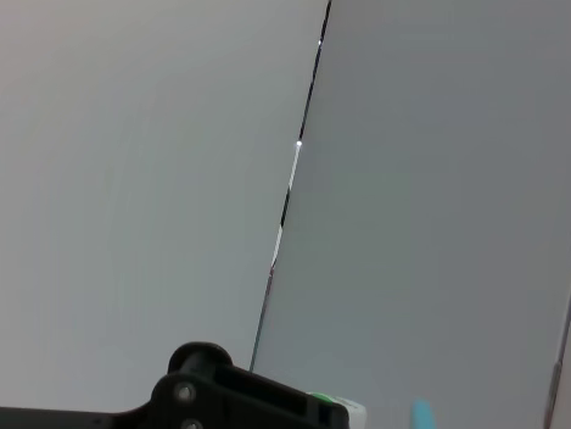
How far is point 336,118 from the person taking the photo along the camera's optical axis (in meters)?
0.824

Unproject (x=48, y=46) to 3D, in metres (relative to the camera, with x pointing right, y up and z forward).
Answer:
(-0.230, 0.162, 0.718)

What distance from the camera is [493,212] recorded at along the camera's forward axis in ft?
1.986

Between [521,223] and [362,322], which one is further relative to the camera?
[362,322]

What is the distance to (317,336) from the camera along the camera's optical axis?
768 millimetres

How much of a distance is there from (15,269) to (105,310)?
3.94 inches

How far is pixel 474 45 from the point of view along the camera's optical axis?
66.8 cm

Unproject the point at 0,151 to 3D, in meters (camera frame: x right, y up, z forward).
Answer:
(-0.272, 0.060, 0.702)

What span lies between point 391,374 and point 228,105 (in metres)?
0.344

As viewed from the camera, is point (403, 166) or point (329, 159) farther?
point (329, 159)

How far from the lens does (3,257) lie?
0.708m

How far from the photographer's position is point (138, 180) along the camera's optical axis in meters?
0.770

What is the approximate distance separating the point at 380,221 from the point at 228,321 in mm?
223

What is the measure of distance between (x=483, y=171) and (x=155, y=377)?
1.339 feet

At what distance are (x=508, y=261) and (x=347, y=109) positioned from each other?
0.966 ft

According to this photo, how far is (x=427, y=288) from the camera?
0.648 metres

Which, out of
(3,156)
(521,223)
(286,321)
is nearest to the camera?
(521,223)

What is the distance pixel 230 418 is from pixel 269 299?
68.4 centimetres

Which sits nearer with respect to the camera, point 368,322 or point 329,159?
point 368,322

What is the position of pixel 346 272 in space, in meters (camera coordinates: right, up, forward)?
(0.062, -0.059, 0.750)

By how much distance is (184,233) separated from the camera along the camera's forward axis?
2.620 feet

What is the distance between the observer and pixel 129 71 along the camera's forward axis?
759 mm

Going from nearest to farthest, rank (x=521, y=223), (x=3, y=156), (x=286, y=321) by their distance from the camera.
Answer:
(x=521, y=223) < (x=3, y=156) < (x=286, y=321)
